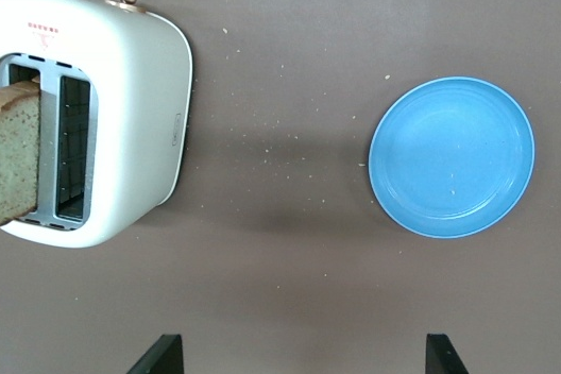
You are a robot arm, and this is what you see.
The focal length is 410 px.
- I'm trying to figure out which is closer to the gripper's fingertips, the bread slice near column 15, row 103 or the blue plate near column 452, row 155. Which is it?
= bread slice
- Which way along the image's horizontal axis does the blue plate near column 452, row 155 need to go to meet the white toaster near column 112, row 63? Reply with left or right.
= left
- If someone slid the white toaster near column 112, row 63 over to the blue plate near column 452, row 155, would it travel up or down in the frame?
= down
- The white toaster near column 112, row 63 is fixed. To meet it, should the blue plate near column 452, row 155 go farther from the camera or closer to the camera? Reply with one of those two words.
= closer
